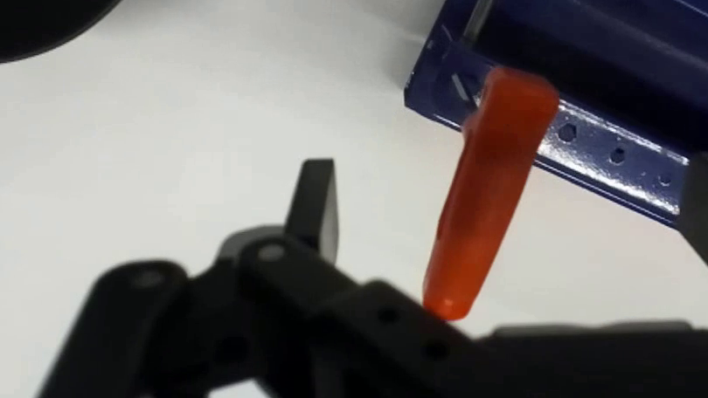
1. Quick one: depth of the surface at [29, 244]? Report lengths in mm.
383 millimeters
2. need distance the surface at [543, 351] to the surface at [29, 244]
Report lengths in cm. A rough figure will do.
36 centimeters
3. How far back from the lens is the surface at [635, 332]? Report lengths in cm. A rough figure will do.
9 centimeters
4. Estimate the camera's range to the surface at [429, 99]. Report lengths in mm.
283 millimeters
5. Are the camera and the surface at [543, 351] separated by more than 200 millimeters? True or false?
False
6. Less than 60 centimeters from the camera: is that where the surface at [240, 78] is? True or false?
True
